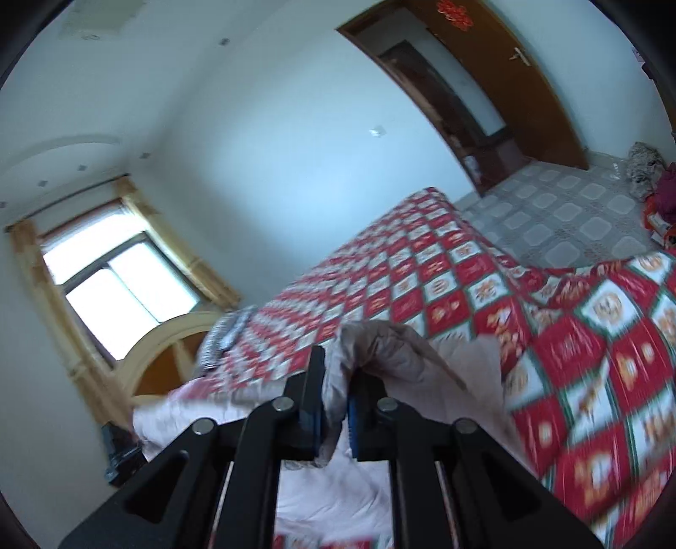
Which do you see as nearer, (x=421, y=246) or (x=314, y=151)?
(x=421, y=246)

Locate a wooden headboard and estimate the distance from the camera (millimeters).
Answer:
(169, 351), 1621 millimeters

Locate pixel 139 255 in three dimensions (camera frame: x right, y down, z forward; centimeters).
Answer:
(-182.5, -30.1, 195.8)

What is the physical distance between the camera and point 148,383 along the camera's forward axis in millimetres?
1353

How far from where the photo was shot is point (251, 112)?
6.468ft

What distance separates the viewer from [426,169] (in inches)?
79.95

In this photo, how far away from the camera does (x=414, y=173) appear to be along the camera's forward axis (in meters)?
2.08

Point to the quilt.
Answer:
[571,338]

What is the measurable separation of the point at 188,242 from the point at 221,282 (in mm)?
750

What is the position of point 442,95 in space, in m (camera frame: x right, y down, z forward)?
(1.634, -2.775, 2.711)

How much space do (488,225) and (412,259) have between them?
1339mm

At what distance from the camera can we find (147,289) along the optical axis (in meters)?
1.89

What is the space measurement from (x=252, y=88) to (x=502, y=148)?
3154mm

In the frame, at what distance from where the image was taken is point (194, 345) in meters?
1.81

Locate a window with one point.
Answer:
(123, 292)

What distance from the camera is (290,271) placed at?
2.74 m

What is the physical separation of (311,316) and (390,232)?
0.51 meters

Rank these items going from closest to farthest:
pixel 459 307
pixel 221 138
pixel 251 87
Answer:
pixel 459 307
pixel 251 87
pixel 221 138

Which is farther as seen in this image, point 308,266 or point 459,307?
point 308,266

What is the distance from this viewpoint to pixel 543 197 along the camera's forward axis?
4.241 ft
